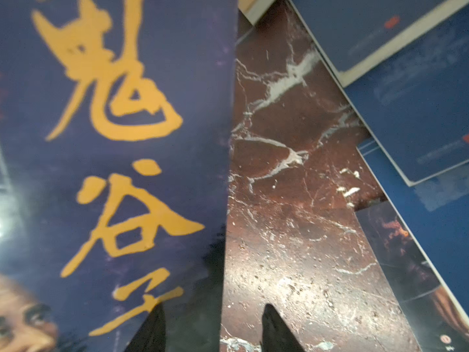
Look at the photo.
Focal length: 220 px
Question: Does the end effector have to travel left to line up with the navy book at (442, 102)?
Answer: No

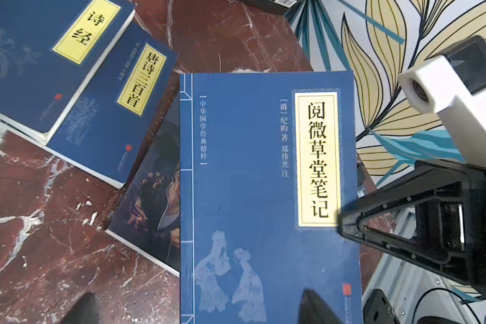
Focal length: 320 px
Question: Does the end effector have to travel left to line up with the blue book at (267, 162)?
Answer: No

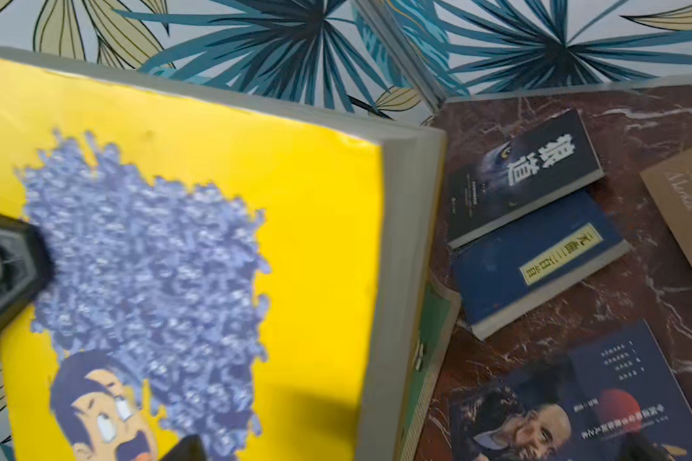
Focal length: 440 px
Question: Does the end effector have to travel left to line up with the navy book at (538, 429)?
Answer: No

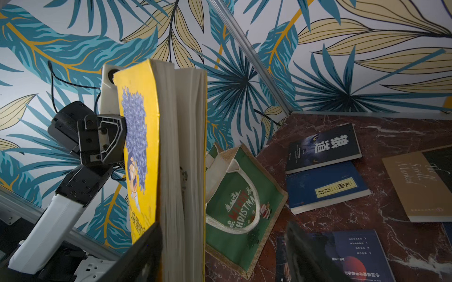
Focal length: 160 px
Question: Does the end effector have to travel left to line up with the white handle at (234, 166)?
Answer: No

